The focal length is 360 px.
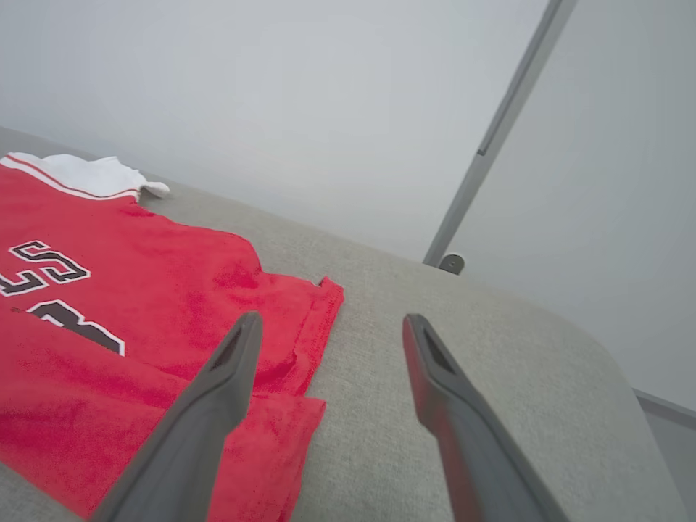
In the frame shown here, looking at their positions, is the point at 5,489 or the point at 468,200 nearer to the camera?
the point at 5,489

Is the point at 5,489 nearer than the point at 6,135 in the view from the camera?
Yes

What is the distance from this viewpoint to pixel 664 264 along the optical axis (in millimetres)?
532

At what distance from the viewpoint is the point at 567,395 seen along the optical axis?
0.306 m

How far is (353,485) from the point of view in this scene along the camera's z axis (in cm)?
21.1

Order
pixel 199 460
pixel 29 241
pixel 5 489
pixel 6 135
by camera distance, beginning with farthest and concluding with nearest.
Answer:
pixel 6 135 > pixel 29 241 > pixel 5 489 > pixel 199 460

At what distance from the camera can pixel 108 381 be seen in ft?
0.647

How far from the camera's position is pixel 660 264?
1.752 feet

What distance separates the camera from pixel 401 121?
48.1 centimetres

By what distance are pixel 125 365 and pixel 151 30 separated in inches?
18.64

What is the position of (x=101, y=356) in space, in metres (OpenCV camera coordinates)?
(-0.145, 0.056, 0.199)

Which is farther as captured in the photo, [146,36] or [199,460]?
[146,36]

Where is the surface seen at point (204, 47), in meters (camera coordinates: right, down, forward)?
(-0.194, -0.289, 0.464)

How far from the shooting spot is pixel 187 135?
541mm

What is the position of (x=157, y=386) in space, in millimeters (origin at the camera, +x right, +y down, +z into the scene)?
(-111, 74, 202)

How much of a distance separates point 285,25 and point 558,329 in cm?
47.4

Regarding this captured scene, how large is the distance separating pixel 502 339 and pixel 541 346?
0.039 meters

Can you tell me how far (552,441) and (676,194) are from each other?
16.16 inches

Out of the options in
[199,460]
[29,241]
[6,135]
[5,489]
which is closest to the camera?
[199,460]

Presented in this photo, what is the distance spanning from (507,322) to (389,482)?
0.212 m

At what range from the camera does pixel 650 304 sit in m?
0.575

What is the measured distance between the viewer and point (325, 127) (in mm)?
503

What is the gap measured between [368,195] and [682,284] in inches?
19.17
